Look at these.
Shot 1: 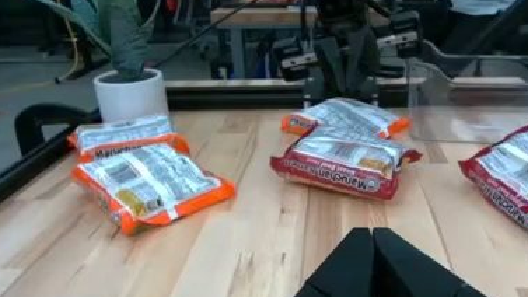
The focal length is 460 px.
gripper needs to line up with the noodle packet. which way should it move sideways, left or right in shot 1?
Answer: left
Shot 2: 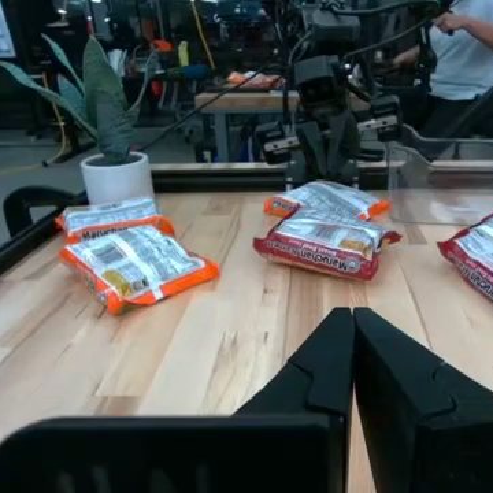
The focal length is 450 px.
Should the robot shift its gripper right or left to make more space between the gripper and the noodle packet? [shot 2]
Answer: right
